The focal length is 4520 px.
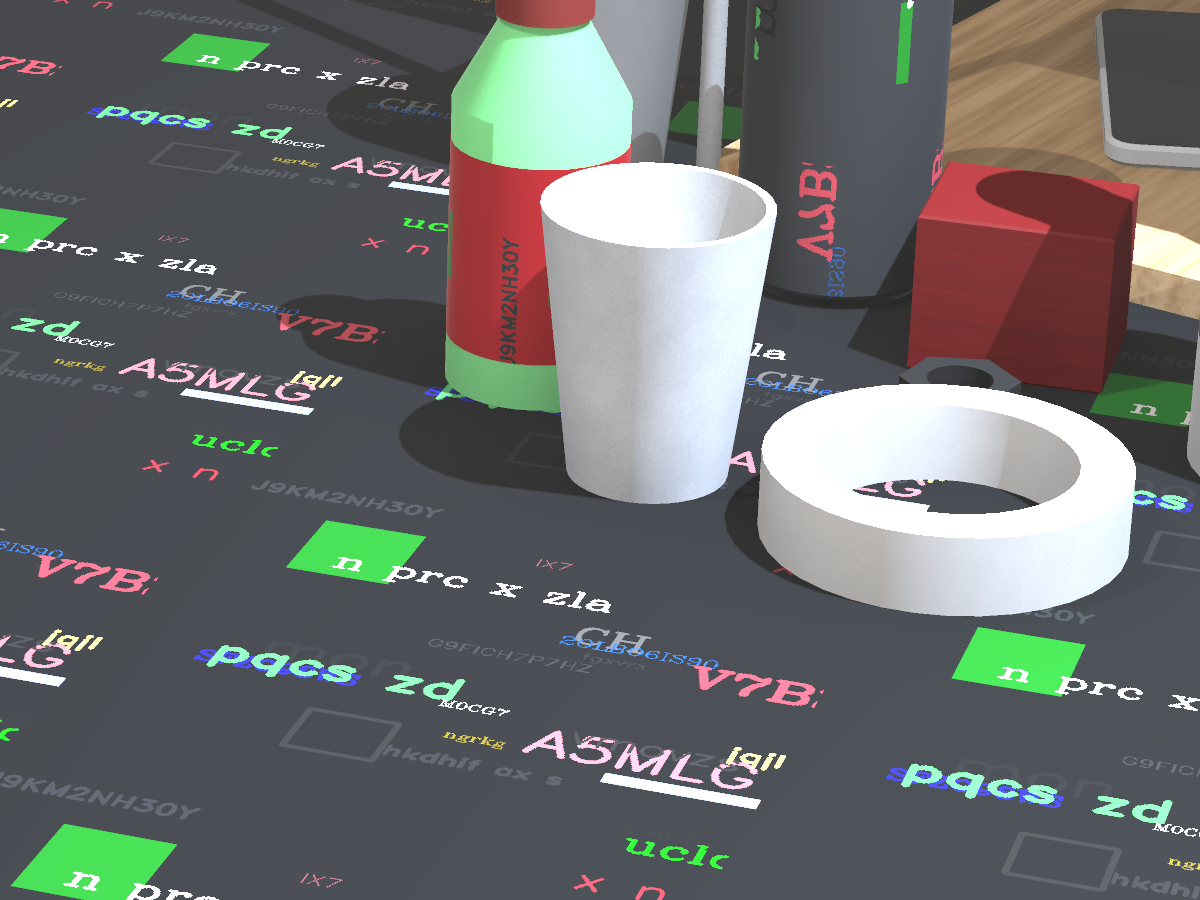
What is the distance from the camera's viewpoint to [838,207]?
1.445 metres

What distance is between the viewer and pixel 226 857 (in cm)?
112.0

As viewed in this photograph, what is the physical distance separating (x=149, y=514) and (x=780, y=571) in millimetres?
182

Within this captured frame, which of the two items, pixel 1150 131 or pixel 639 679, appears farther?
pixel 1150 131

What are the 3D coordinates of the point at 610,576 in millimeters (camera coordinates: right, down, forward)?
(3, 36, 1274)

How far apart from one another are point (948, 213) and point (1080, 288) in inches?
1.85

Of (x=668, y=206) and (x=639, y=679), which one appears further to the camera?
(x=668, y=206)

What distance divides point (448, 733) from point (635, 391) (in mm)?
156

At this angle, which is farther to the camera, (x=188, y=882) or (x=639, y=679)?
(x=639, y=679)

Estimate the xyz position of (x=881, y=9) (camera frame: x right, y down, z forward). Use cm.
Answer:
(8.8, -13.8, 141.9)

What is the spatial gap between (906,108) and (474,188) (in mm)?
160

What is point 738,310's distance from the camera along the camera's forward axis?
51.11 inches

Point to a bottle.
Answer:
[501, 170]

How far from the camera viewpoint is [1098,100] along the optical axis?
5.296ft

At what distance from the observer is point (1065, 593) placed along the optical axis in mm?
1267

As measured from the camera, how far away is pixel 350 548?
128.4 centimetres

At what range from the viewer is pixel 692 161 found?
1.580 m

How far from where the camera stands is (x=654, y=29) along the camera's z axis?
1.521 metres
